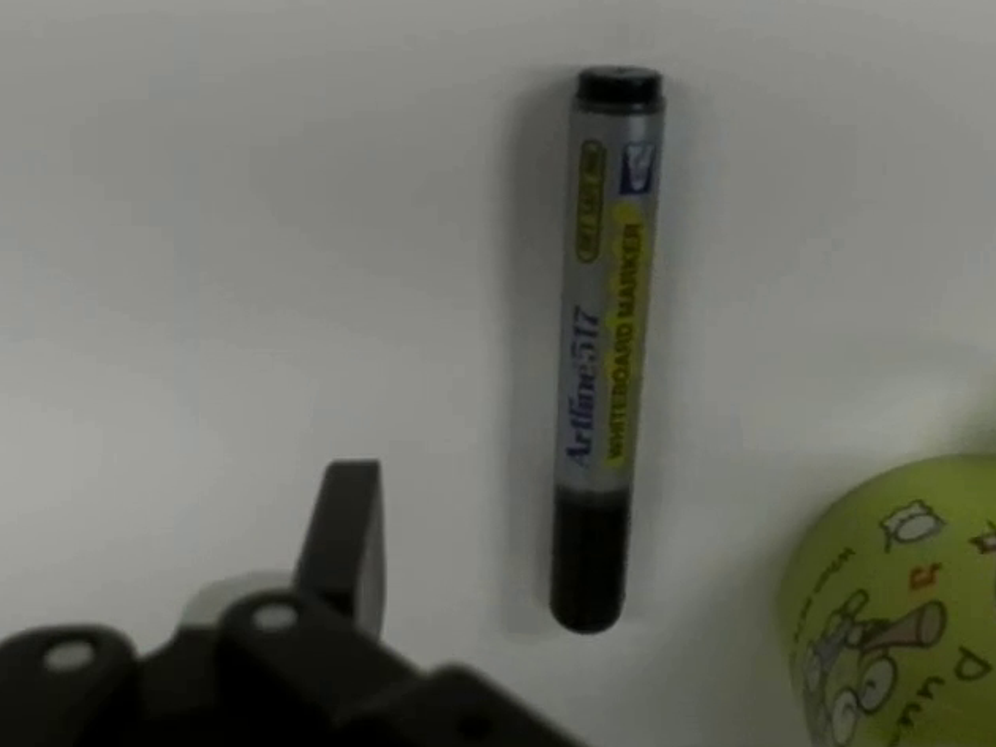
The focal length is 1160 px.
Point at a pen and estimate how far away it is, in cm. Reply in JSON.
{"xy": [606, 335], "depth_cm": 23.9}
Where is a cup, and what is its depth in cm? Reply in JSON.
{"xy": [920, 586], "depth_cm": 23.0}
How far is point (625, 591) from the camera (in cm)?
27.5
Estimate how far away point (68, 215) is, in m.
0.250
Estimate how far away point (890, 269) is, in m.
0.250
